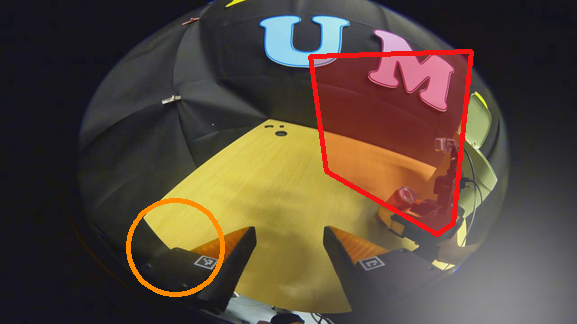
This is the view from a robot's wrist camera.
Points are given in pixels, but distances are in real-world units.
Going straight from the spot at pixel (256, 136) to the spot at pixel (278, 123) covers 18.8 centimetres.
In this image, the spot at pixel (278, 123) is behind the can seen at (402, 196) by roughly 48.5 centimetres.
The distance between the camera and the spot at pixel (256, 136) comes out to 59.3 centimetres.
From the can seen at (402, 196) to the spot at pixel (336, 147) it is 37.4 centimetres.
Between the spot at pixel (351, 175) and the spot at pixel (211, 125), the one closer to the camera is the spot at pixel (351, 175).
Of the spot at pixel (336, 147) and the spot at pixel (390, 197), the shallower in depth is the spot at pixel (390, 197).
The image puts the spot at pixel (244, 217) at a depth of 29.0 centimetres.
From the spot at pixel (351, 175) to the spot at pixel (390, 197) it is 16.9 centimetres.
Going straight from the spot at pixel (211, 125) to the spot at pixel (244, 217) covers 58.5 centimetres.
